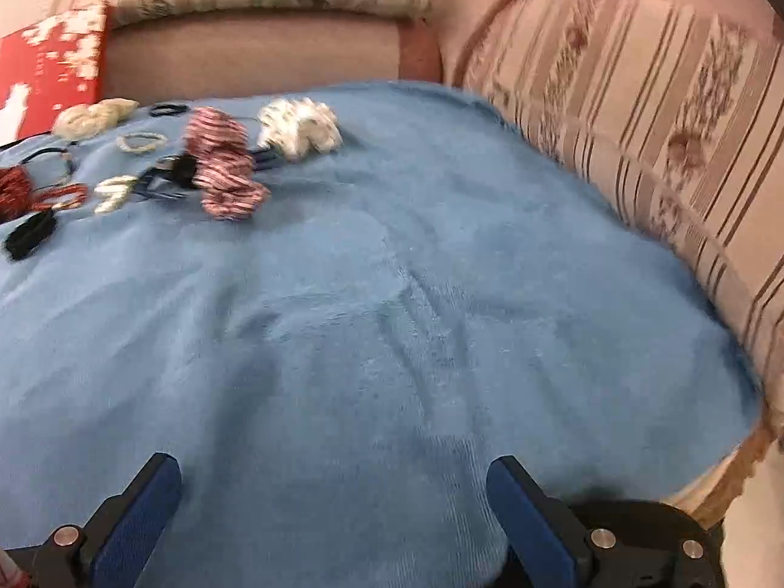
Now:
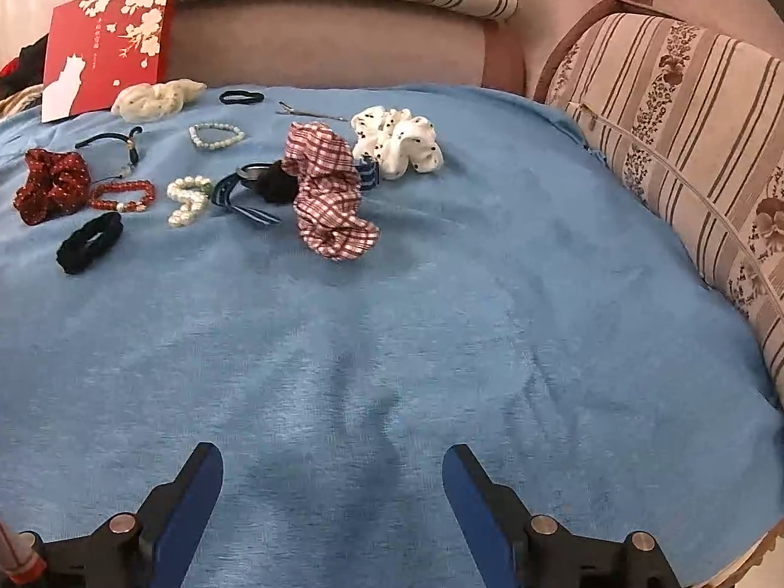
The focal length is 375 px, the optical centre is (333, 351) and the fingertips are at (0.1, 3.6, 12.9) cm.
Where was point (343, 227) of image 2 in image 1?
[233, 188]
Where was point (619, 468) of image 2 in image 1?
[517, 363]
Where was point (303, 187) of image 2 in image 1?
[200, 161]
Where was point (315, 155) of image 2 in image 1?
[206, 132]
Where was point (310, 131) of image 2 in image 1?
[203, 113]
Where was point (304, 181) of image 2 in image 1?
[201, 157]
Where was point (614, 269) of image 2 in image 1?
[514, 208]
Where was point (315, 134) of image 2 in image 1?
[206, 114]
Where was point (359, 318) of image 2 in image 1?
[249, 260]
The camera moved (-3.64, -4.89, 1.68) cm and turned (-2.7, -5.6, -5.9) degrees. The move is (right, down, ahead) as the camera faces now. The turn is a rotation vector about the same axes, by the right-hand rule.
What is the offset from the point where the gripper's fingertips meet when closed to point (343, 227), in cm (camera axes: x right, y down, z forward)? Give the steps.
Same point in image 1: (233, 188)
Lens distortion: too large to triangulate
Depth by eye ≈ 18.6 cm
Right of the camera ≈ 0.5 cm
Down from the camera ≈ -6.4 cm
Offset = (right, down, depth) - fingertips = (0.5, -6.4, 18.6) - (0.1, 3.6, 12.9) = (0.4, -10.0, 5.7) cm
Between the fingers? no
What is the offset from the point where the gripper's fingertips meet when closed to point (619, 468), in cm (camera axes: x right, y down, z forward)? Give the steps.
Same point in image 1: (517, 363)
Lens distortion: too large to triangulate
Depth by eye ≈ 14.0 cm
Right of the camera ≈ 14.3 cm
Down from the camera ≈ 5.9 cm
Offset = (right, down, depth) - fingertips = (14.3, 5.9, 14.0) - (0.1, 3.6, 12.9) = (14.2, 2.3, 1.1) cm
Between the fingers? no
